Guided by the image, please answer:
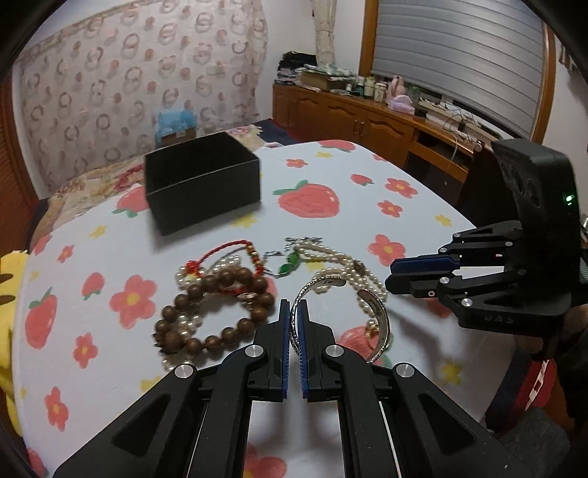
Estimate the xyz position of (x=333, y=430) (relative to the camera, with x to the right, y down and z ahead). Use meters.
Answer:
(0.027, 0.120, 0.113)

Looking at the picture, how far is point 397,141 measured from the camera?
3.678 feet

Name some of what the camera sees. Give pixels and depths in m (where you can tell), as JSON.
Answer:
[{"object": "silver cuff bangle", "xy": [382, 321]}, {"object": "open black box", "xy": [202, 180], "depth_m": 0.207}, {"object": "white cloth", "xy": [330, 176], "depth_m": 0.326}, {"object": "brown bead bracelet", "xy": [217, 313]}, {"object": "red cord bracelet", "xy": [228, 253]}, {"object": "wooden sideboard", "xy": [367, 121], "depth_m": 1.235}]

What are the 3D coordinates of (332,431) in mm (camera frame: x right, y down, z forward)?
(26, 120, 113)

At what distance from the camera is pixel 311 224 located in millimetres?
248

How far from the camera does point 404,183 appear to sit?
337 mm

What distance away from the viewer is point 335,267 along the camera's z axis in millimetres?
209

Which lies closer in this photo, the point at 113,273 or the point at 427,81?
the point at 113,273

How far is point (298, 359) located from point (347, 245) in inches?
4.92

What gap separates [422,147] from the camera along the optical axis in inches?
39.80

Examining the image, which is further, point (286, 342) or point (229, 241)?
point (229, 241)

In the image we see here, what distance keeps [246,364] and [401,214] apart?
10.76 inches

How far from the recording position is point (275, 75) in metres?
1.76

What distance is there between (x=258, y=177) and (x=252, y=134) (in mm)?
1176

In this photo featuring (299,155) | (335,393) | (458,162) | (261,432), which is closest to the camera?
(335,393)

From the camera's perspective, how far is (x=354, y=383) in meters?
0.06

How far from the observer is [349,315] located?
0.575ft

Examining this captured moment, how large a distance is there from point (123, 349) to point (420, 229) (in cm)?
34.4
